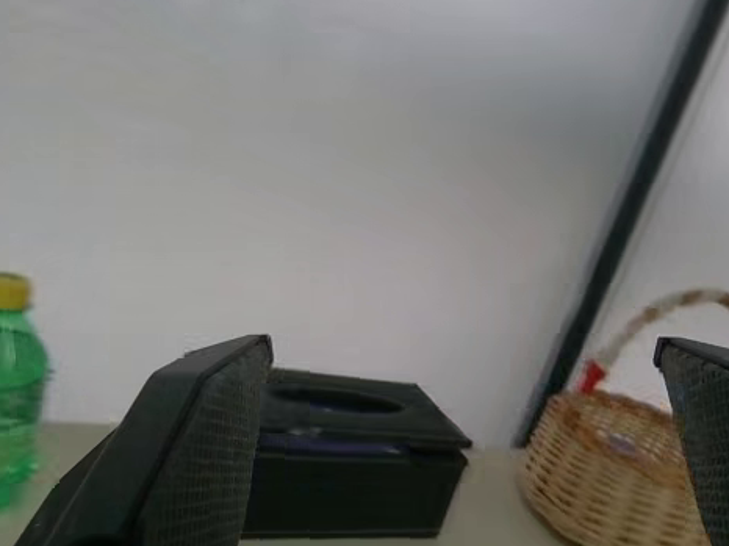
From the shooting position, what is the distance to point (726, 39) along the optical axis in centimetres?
75.9

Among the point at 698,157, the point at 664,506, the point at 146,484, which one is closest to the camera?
the point at 146,484

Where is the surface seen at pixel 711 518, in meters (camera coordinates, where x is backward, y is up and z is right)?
(-0.082, -0.035, 0.049)

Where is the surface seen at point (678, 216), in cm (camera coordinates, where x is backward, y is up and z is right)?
(-81.4, 7.7, 42.4)

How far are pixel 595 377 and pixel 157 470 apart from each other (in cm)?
54.9

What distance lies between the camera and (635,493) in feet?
1.645

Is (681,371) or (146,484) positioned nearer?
(146,484)

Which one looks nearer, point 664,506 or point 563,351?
point 664,506

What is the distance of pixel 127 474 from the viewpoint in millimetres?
63

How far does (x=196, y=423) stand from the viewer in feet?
0.235

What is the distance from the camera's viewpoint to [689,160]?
0.791 meters

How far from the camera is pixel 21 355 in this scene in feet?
1.360

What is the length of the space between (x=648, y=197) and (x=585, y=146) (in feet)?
0.366

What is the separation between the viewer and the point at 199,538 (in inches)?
2.84

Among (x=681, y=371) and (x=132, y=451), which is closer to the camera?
(x=132, y=451)

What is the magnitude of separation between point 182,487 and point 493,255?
2.725 ft

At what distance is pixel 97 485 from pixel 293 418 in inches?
16.45

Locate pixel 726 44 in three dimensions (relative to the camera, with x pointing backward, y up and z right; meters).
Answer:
(-0.761, 0.289, 0.455)

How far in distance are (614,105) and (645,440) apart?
17.61 inches

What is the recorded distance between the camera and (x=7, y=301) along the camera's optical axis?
0.410m

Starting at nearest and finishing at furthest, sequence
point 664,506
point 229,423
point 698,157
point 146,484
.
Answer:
point 146,484, point 229,423, point 664,506, point 698,157

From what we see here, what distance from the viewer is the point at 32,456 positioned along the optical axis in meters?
0.436

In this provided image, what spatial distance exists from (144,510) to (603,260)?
0.927 metres
